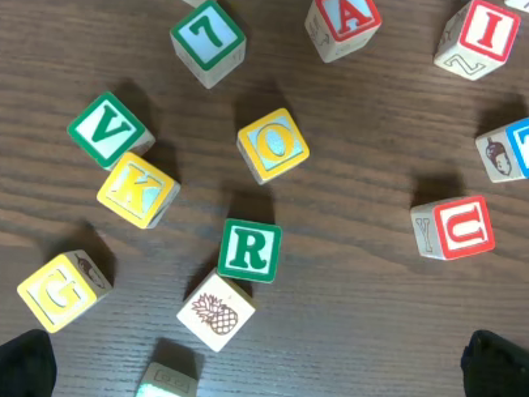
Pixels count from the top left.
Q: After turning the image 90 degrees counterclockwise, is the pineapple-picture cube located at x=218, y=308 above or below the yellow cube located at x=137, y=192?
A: above
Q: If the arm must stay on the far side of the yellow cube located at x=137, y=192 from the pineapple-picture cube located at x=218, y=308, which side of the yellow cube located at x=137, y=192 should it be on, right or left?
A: left
